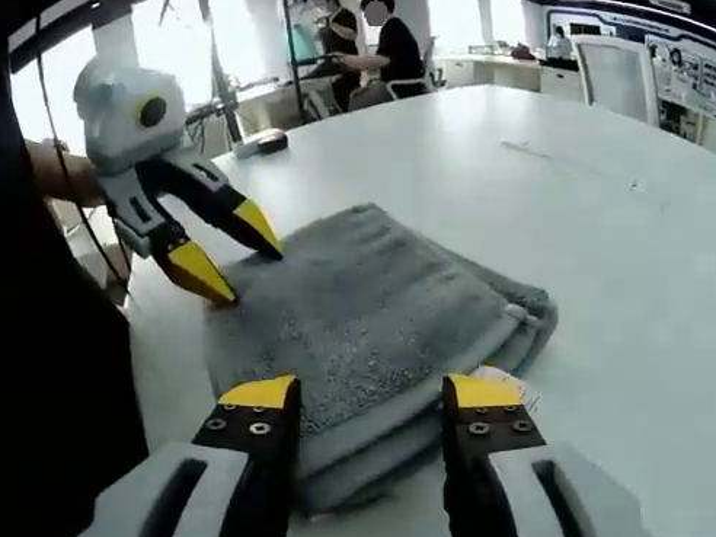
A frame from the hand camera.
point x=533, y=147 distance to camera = 40.7 cm.
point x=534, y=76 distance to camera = 217.5 cm.
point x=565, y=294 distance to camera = 18.9 cm.
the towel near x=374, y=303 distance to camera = 16.8 cm.
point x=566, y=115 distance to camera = 55.6 cm.
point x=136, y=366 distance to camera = 19.6 cm.
